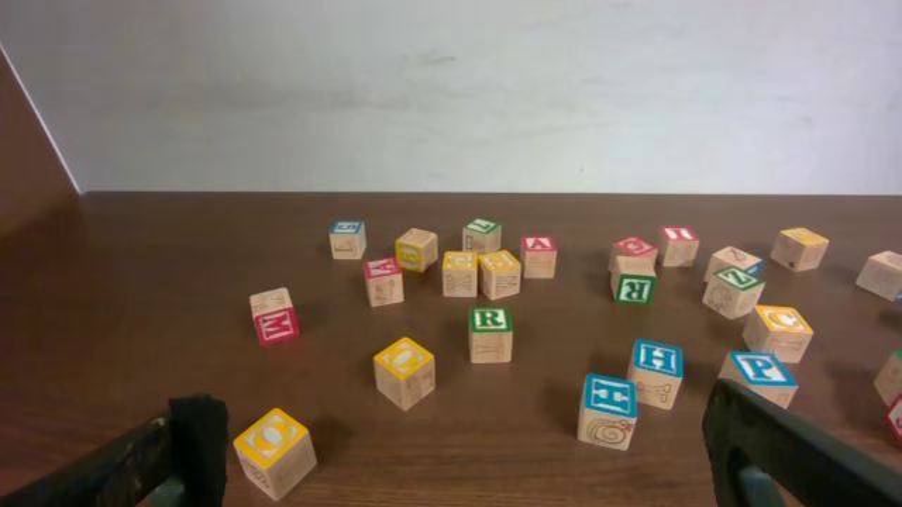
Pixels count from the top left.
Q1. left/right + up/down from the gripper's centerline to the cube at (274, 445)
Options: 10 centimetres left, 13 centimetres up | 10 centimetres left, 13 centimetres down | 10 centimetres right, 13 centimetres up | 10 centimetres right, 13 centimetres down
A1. 10 centimetres left, 13 centimetres down

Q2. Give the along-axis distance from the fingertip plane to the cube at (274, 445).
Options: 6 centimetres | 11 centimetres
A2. 11 centimetres

